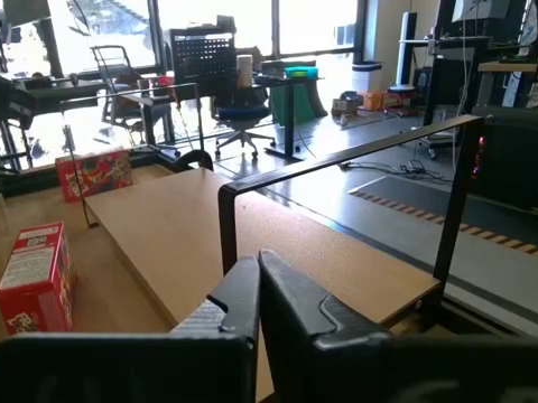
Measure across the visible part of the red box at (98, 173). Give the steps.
Actual size ≈ 12.1 cm
Endpoints: (59, 181), (130, 167)
Apparent size = √((130 − 59)² + (181 − 167)²) = 72 px
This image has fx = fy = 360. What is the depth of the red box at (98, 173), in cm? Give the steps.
Distance = focal length × actual size ÷ apparent size = 360 × 12.1 ÷ 72 = 60.5 cm
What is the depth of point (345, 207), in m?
2.253
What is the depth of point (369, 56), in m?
5.190
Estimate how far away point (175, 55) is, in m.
2.370
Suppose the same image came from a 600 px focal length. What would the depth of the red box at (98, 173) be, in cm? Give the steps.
Distance = focal length × actual size ÷ apparent size = 600 × 12.1 ÷ 72 = 100.8 cm
